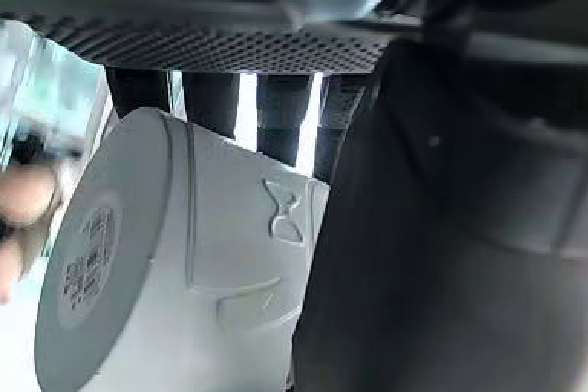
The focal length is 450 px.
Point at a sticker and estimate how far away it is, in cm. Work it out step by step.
Pixel: (89, 259)
Edge pixels: (71, 328), (104, 203)
Apparent span = √((104 - 71)² + (328 - 203)²) = 129 px
True span ≈ 2.8 cm
Depth = focal length · true span / apparent span = 450 · 2.8 / 129 = 9.8 cm
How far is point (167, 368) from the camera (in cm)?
8.7
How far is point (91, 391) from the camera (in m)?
0.088
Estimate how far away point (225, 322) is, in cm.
8.7
